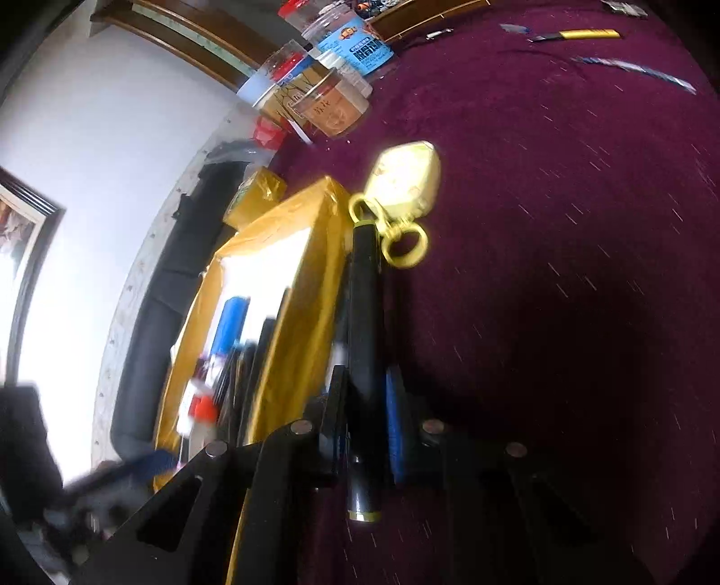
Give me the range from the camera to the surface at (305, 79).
Approx. 25.7 cm
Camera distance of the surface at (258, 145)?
Approx. 107.9 cm
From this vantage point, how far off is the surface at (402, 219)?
Approx. 17.2 cm
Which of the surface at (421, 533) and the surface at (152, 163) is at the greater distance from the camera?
The surface at (152, 163)
